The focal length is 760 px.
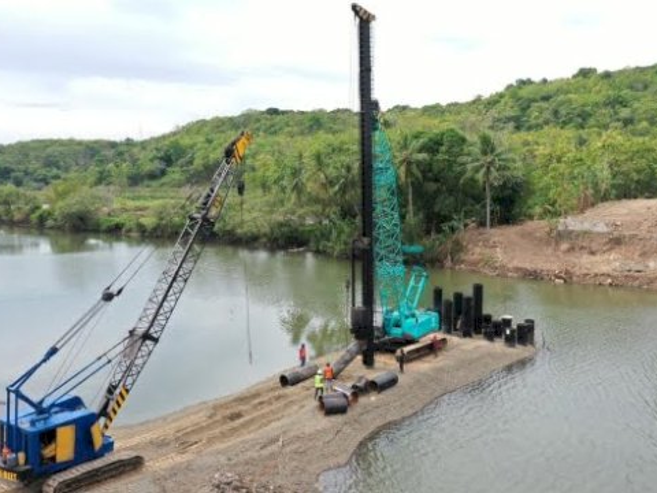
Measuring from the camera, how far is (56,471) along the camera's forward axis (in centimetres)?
1768

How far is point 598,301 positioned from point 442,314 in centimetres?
1137

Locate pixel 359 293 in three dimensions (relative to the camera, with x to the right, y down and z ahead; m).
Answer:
(1.68, 2.58, 41.58)

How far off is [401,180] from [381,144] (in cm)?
2509

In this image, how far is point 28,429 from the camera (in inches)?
678

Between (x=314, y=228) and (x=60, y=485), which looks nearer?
(x=60, y=485)

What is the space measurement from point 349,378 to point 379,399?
190 centimetres

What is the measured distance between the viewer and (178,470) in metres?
18.1

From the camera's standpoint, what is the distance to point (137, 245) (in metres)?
69.9

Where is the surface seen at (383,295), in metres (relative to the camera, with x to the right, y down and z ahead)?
(2.27, 1.98, 31.12)

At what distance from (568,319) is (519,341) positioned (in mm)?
5883

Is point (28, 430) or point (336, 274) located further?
point (336, 274)

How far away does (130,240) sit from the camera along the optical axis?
7446 cm

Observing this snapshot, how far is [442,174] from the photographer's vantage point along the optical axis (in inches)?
2153

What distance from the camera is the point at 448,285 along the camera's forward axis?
147 feet

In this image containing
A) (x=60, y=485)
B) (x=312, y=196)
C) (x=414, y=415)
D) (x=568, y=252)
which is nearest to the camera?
(x=60, y=485)

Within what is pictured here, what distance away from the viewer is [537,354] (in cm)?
2881

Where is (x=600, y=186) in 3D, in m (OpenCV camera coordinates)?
(19.66, -4.31, 54.95)

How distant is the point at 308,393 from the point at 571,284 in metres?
25.3

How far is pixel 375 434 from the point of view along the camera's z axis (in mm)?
21237

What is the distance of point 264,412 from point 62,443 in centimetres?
630

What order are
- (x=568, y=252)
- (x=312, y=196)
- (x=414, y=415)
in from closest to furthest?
1. (x=414, y=415)
2. (x=568, y=252)
3. (x=312, y=196)

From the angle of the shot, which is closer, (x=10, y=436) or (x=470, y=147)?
(x=10, y=436)
